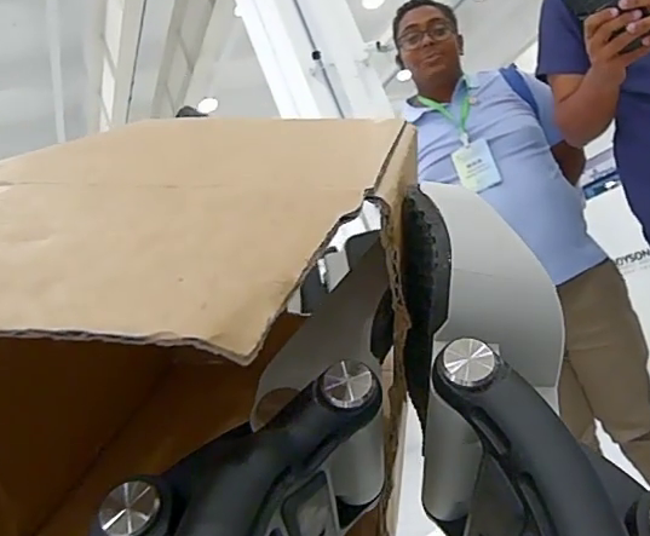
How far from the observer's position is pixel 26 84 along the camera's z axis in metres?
5.266

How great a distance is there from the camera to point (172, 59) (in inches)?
198.92

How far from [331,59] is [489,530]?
3066 mm

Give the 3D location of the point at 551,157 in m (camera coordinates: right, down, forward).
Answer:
(0.509, -0.250, 1.289)

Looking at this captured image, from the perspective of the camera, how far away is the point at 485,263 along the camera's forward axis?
0.343 ft

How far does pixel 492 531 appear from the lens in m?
0.083

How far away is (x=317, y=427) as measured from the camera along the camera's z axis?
8.4 centimetres

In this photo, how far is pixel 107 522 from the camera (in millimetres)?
78

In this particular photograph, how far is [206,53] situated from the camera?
4.605 meters

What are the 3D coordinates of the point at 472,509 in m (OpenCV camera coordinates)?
(0.022, 0.038, 0.090)

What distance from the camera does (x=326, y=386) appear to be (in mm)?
88

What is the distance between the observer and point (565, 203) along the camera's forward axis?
4.145 ft

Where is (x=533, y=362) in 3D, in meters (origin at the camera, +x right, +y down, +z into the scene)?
(0.033, 0.016, 0.094)
